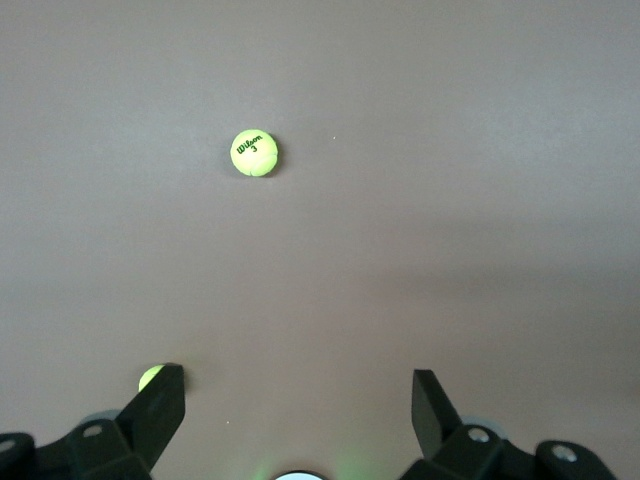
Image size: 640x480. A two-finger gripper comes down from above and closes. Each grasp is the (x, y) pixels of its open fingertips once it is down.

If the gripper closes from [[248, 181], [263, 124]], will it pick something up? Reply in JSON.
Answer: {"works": true}

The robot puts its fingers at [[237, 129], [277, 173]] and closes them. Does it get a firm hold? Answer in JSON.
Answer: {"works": true}

